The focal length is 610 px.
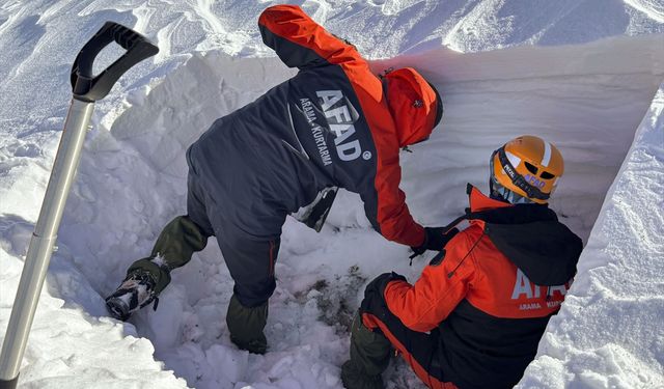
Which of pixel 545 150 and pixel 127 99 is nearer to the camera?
pixel 545 150

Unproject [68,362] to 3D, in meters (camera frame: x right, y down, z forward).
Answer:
(-0.79, 0.51, 1.84)

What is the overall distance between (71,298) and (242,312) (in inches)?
26.1

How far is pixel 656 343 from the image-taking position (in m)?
1.46

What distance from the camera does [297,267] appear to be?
3.12 meters

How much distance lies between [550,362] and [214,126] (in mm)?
1580

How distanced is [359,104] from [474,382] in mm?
1070

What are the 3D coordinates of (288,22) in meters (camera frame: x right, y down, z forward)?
(-0.17, -0.66, 2.36)

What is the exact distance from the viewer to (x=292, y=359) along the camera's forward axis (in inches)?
99.7

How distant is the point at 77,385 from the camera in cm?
173

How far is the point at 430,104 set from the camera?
2.32m

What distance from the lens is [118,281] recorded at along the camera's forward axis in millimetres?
2680

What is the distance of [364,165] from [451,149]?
0.78 metres

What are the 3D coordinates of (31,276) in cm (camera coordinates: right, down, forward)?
(-74, 20, 151)

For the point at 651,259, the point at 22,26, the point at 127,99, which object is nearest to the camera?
the point at 651,259

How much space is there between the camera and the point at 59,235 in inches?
103

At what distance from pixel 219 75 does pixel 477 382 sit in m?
2.10

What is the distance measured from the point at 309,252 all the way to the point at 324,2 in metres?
1.46

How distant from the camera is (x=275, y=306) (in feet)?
9.50

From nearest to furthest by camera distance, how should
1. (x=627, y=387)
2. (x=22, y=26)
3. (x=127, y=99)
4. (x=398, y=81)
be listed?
(x=627, y=387)
(x=398, y=81)
(x=127, y=99)
(x=22, y=26)

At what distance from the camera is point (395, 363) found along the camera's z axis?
103 inches

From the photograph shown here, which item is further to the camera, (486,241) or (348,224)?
(348,224)

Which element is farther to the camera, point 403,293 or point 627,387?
point 403,293
